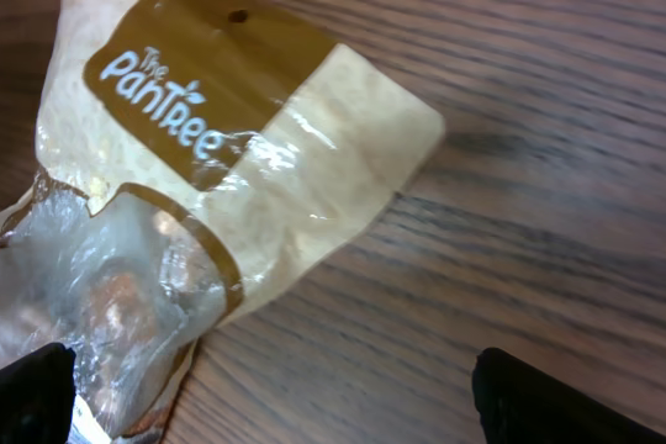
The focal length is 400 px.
In the tool frame, what's the up-or-down component of the offset to the bag @ (233, 142) from the tool axis (centimetres)? Round it.
up: 4cm
Tell me how far into the scene the bag @ (233, 142) sits, measured from the camera. Give it in centimetres. Round it.
12cm
Relative to the gripper, is the bag @ (233, 142) on the left? Write 1 for yes and 0 for no.
1
